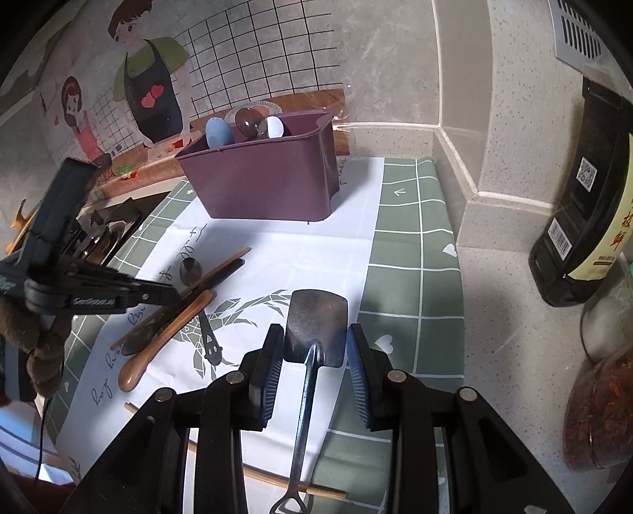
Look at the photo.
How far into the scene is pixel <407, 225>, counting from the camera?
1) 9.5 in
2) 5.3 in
1) 9.5 in
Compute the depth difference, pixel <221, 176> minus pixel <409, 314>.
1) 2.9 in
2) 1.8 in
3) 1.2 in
1) 2.9 in
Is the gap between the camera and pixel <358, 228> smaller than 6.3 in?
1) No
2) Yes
1) No
